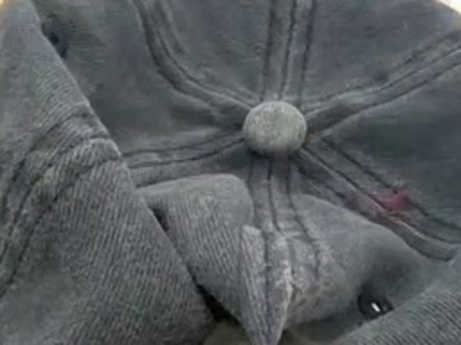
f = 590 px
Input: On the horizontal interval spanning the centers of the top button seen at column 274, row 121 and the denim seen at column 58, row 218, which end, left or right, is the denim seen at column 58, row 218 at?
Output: left
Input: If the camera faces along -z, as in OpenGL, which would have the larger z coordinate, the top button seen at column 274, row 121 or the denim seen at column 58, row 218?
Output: the denim
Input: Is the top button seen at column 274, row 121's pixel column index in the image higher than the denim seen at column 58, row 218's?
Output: yes
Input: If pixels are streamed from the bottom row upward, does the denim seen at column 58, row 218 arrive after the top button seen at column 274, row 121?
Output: no
